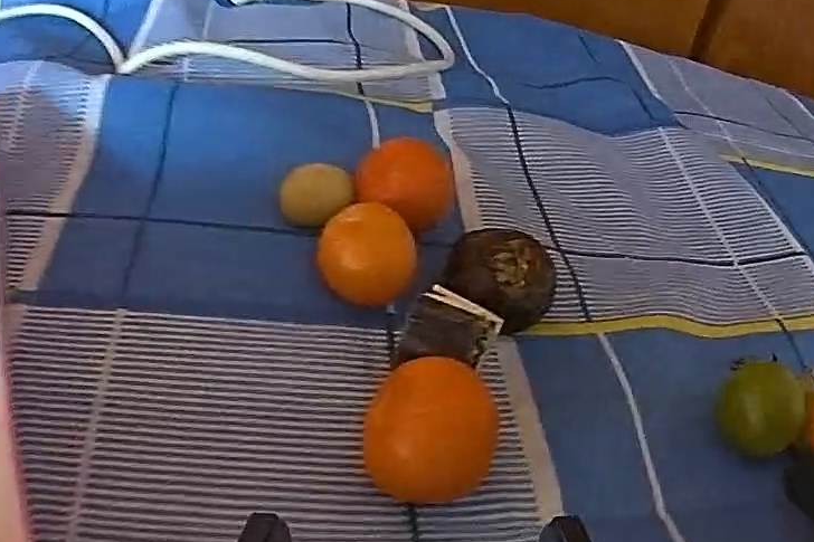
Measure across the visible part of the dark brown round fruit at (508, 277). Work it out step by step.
Actual size ≈ 4.0 cm
Opposite edges: (458, 239), (549, 307)
Size in the image = √((549 − 458)² + (307 − 239)²) = 114 px
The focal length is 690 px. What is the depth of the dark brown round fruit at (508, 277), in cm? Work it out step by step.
Depth = focal length × actual size ÷ size in the image = 690 × 4.0 ÷ 114 = 24.2 cm
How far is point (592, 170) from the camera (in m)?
0.33
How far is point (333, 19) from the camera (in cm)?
37.5
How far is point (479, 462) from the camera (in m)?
0.17
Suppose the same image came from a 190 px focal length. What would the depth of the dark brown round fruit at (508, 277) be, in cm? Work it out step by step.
Depth = focal length × actual size ÷ size in the image = 190 × 4.0 ÷ 114 = 6.7 cm
